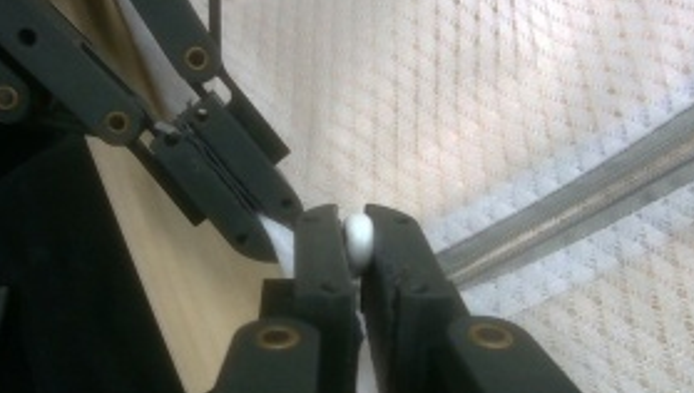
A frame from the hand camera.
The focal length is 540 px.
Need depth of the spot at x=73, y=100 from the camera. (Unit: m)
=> 0.104 m.
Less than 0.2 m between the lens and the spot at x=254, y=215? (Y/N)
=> Y.
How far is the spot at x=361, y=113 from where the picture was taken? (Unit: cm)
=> 16.0 cm.
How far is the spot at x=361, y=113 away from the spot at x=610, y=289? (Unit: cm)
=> 8.0 cm.
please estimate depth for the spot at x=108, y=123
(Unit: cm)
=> 10.7 cm.
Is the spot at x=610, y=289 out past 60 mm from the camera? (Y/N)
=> Y.
